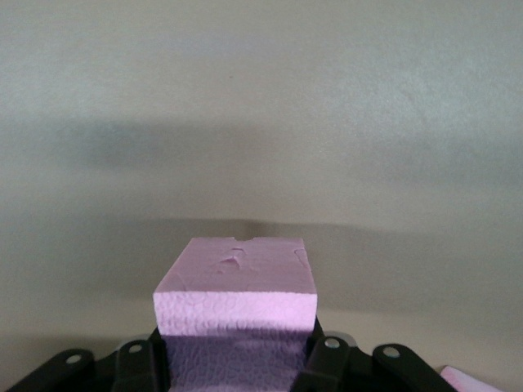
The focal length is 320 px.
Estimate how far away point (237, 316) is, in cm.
11.3
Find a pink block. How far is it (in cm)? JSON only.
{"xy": [237, 301], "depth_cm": 11.2}
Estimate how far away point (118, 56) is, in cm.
20.0
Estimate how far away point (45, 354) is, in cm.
25.7
